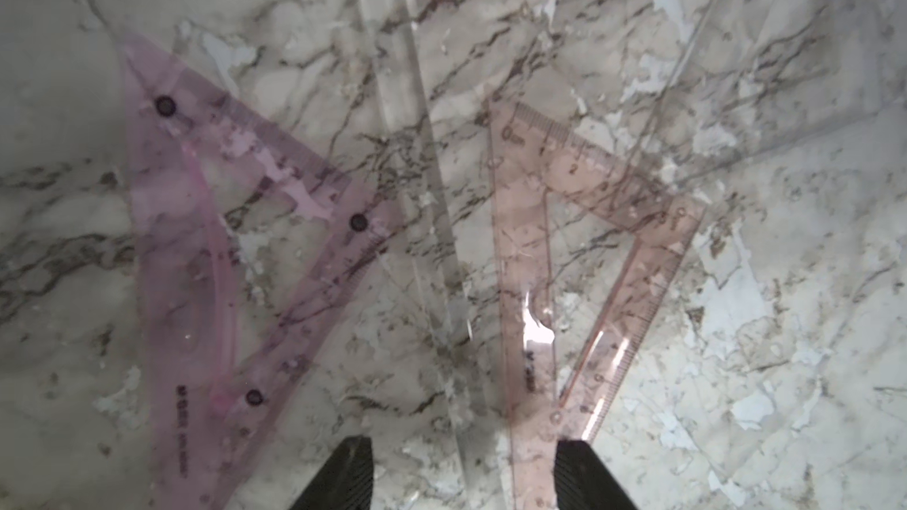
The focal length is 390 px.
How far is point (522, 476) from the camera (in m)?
0.120
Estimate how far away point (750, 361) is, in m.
0.125
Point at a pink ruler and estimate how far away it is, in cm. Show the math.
Location: (220, 399)
Edges: (140, 306), (354, 289)
Span in pixels = sqrt((354 - 140)^2 + (306 - 289)^2) = 215 px
Actual span: about 5.2 cm
Depth = focal length * actual span / span in pixels = 390 * 5.2 / 215 = 9.4 cm
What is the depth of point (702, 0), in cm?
10.4
